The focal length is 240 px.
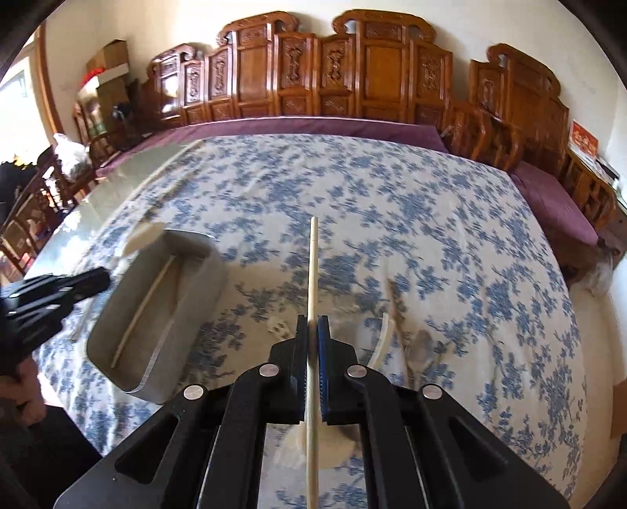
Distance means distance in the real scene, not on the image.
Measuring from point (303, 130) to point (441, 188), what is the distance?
0.736 metres

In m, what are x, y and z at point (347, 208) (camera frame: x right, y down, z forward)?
(0.058, -0.090, 0.382)

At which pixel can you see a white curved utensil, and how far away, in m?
[386,336], 0.243 m

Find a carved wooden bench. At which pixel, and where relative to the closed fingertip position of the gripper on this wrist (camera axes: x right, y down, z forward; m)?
(352, 70), offset (0.205, -1.014, 0.782)

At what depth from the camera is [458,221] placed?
0.357m

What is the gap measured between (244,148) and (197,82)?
3.853 ft

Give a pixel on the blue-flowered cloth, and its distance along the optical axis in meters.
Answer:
[391, 203], 0.390 meters

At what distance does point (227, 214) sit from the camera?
392mm

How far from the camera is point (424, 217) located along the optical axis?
36.5cm

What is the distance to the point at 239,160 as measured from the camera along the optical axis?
53.3 cm

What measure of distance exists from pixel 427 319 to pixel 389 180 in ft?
0.970

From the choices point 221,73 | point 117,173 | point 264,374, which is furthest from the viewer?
point 221,73

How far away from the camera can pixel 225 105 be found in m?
1.177

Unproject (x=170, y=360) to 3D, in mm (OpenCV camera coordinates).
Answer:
(-143, 97, 200)

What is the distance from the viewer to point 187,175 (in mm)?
512

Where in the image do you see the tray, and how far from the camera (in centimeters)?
[203, 274], 24.7 centimeters

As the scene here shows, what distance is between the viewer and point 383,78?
89.6cm

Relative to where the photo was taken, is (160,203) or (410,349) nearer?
(410,349)

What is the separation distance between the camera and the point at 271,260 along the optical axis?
0.321 m

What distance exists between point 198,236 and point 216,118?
4.540ft

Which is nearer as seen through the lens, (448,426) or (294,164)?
(448,426)
